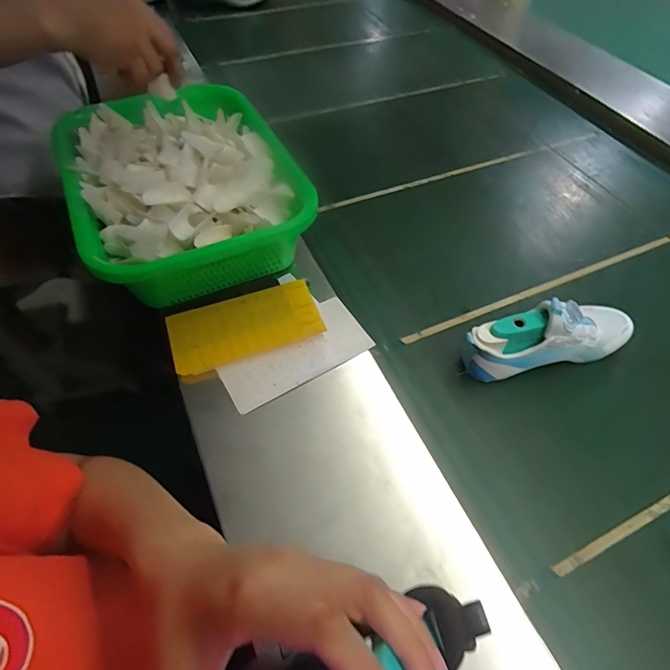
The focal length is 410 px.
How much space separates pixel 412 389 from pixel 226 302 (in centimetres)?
28.1

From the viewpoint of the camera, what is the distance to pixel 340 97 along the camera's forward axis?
1.356 meters

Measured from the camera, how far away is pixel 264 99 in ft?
4.061

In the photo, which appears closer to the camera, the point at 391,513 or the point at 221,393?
the point at 391,513

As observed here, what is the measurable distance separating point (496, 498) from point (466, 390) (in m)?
0.135

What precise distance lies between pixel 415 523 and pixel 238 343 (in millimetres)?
297

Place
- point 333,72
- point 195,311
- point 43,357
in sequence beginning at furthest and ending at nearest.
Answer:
1. point 333,72
2. point 43,357
3. point 195,311

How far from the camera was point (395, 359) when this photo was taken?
57.3 centimetres

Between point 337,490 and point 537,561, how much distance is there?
237 mm

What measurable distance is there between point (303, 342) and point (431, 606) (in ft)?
1.184

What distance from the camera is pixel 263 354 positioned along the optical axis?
530 mm

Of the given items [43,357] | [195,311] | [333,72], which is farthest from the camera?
[333,72]

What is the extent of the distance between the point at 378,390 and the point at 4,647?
1.271 feet

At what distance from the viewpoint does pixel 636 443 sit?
20.09 inches

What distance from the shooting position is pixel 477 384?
0.551 metres

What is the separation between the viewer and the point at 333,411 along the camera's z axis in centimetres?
49.7

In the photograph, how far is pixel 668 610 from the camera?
1.362ft

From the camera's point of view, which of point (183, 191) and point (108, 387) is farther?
point (108, 387)

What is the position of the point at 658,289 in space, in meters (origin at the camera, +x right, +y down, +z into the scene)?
(0.507, -0.071, 0.650)

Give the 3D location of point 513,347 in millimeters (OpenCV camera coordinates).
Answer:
(220, 15, 511)

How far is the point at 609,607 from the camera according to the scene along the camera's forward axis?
1.402 feet

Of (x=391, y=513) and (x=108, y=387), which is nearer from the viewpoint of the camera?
(x=391, y=513)

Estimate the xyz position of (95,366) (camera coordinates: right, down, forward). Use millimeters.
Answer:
(-707, 93, 1223)
